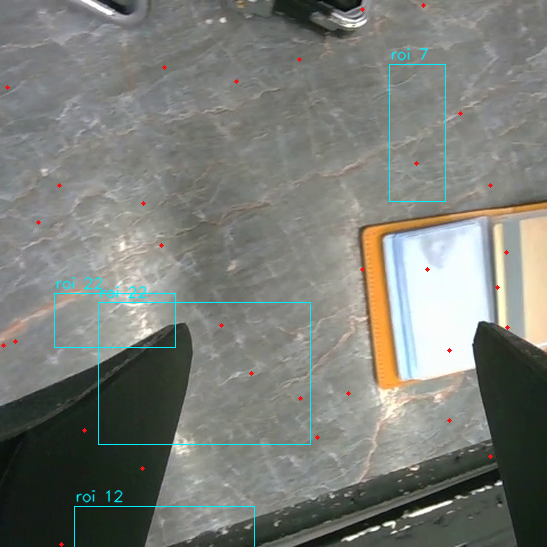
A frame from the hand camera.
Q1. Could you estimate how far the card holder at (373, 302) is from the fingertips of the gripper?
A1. 15.5 cm

